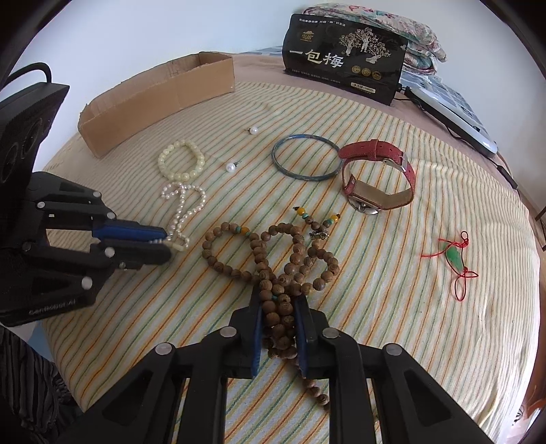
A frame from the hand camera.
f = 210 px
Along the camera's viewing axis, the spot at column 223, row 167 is 182 mm out.
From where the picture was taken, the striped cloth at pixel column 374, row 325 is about 114 mm away.
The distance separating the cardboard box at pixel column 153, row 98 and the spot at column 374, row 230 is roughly 313 mm.
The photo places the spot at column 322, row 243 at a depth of 143 mm.
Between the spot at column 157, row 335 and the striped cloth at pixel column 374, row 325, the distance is 140 mm.
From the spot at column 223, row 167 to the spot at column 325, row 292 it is 138 mm.
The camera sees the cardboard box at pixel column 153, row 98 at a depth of 207 mm.
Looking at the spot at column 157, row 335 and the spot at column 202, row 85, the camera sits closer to the spot at column 157, row 335.
